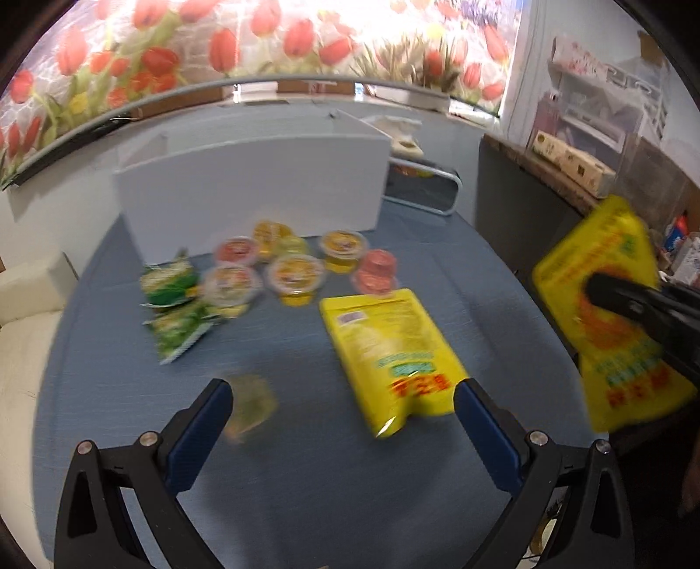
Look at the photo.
<question>Need depth of the small pale packet at (252, 405) from the camera. I need it in millimeters. Roughly is fine.</question>
<answer>154 millimetres</answer>
<question>How far away from the viewer does the spot at pixel (120, 279) sit in millimeters? Roughly is fine.</question>
<answer>227 millimetres</answer>
<question>What is the Euclidean distance between the small pale packet at (252, 405) and the open white box at (253, 189) in millimeters? Roughly is fine.</question>
<answer>194 millimetres</answer>
<question>I'd like the distance from the camera to the spot at pixel (224, 130). I need it in millimeters. Roughly is fine.</question>
<answer>325 millimetres</answer>
<question>Estimate how far from the lens the open white box at (253, 189) is. I need it in millimeters. Roughly is fine.</question>
<answer>234 millimetres</answer>
<question>The spot at pixel (457, 153) is it farther from camera than the spot at pixel (445, 461)? True or false?</question>
<answer>true</answer>
<question>Along the viewing direction, how far away is the spot at pixel (414, 198) in millimeters? Roughly is fine.</question>
<answer>377 millimetres</answer>
<question>Find the depth of the spot at pixel (140, 330). I need it in millimeters. Roughly is fine.</question>
<answer>192 millimetres</answer>
